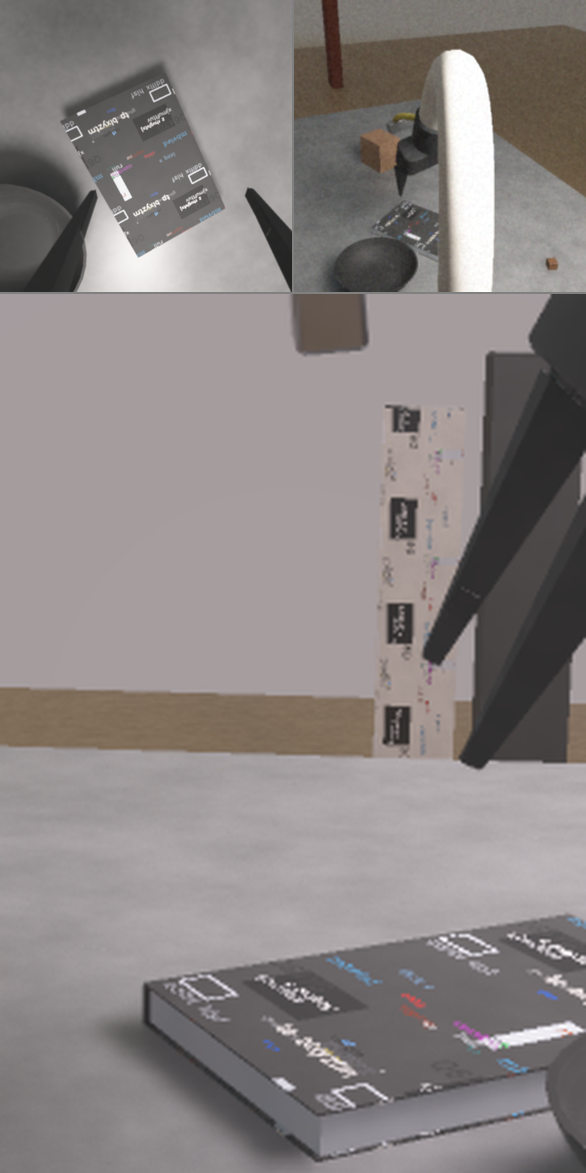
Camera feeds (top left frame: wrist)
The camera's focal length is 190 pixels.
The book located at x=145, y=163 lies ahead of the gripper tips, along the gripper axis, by 3.5 in.
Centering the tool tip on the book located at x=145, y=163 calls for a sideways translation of 0.9 in left.
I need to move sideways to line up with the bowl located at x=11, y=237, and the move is 7.0 in left.
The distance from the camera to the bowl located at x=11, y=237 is 8.6 in.
